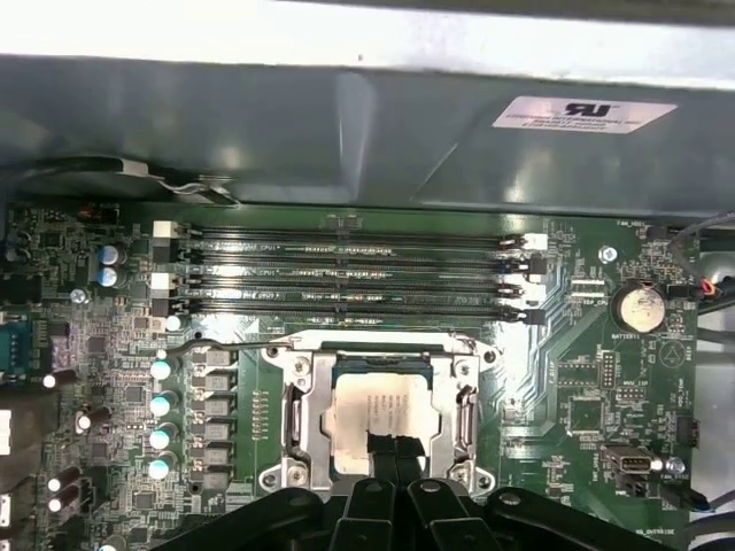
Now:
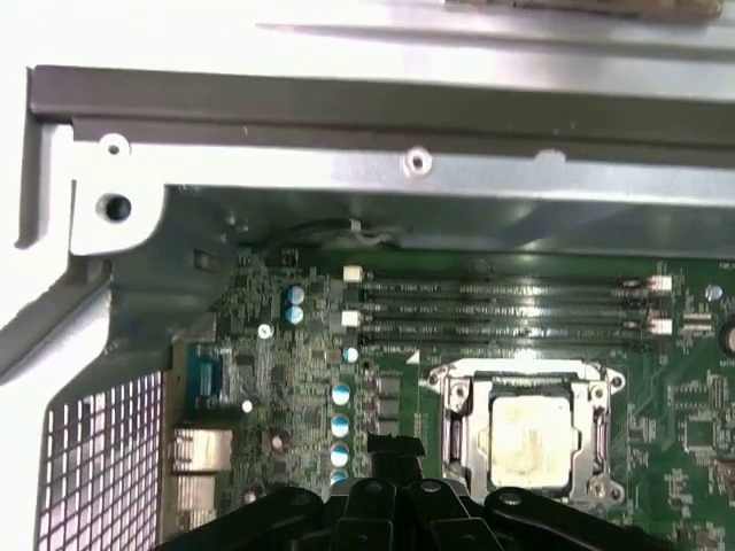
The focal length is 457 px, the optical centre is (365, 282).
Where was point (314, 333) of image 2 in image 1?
[137, 299]
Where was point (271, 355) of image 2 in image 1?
[89, 323]
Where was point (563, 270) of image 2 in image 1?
[428, 227]
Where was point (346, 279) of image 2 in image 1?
[156, 236]
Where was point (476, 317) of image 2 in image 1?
[324, 281]
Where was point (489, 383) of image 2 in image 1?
[333, 358]
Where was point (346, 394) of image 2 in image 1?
[167, 367]
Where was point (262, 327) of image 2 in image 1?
[75, 292]
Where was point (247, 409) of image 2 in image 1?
[50, 383]
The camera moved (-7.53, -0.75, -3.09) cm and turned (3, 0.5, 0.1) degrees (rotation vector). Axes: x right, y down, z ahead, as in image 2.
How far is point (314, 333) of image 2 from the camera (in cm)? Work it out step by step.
In image 1: (137, 299)
Lens distortion: small
With the camera's turn undone = (137, 299) rotated by (-3, -0.5, -0.1) degrees = (131, 324)
Disparity in x = 131 - 314 = -183 px
Pixels from centre = 131 - 365 = -234 px
Depth = (focal length × move right - pixels from centre × move ahead) / disparity = (457 × (-7.53) - (-234) × (-3.09)) / (-183) = (-3441.21 - 723.06) / (-183) = -4164.27 / (-183) = 22.8 cm
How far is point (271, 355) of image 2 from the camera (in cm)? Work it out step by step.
In image 1: (89, 323)
Lens distortion: small
With the camera's turn undone = (89, 323) rotated by (-3, -0.5, -0.1) degrees = (82, 348)
Disparity in x = 82 - 271 = -189 px
Pixels from centre = 82 - 365 = -283 px
Depth = (focal length × move right - pixels from centre × move ahead) / disparity = (457 × (-7.53) - (-283) × (-3.09)) / (-189) = (-3441.21 - 874.47) / (-189) = -4315.68 / (-189) = 22.8 cm
